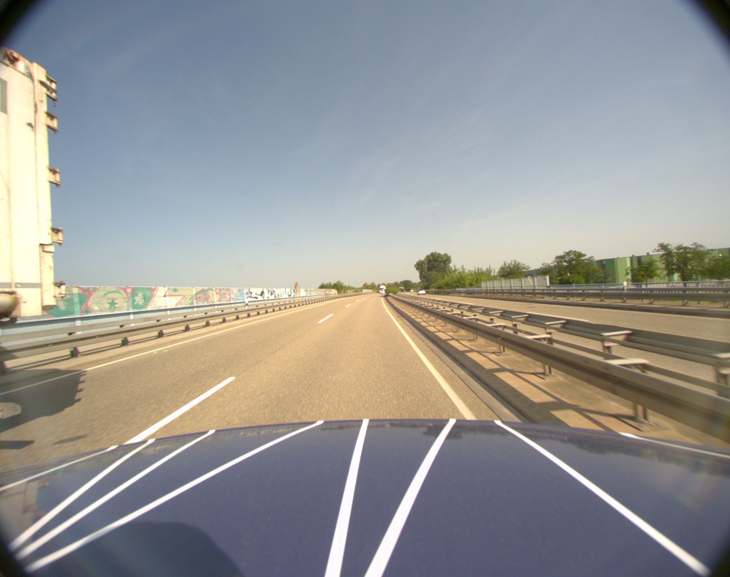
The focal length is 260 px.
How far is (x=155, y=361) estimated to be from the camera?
673 centimetres

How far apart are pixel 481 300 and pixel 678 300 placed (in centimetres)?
1511

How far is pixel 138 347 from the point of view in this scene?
843 centimetres

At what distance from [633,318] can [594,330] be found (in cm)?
400

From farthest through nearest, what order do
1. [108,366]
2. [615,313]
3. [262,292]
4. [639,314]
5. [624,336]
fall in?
[262,292], [615,313], [639,314], [624,336], [108,366]

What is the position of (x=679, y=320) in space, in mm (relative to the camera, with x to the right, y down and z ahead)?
(12124, 1112, 9919)

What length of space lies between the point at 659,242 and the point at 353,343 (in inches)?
4513

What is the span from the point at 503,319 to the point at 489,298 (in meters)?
22.7

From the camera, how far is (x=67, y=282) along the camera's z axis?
2708mm

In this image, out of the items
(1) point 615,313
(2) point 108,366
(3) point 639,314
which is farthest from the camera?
(1) point 615,313

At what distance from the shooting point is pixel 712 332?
773cm

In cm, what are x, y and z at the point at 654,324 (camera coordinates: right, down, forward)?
(1055, 121, 939)

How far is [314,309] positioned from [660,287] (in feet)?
73.5

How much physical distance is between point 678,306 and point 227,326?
69.2ft

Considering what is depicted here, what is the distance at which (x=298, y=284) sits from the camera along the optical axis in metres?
35.3

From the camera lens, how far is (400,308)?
19147mm

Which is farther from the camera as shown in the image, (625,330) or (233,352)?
(625,330)

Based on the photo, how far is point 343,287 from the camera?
6872 cm

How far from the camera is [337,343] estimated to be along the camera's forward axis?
813 cm

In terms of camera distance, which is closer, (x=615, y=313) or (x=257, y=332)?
(x=257, y=332)

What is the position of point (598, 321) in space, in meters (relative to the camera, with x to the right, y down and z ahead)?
(9.64, 1.26, 10.65)

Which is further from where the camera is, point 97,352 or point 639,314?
point 639,314

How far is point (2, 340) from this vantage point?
247cm
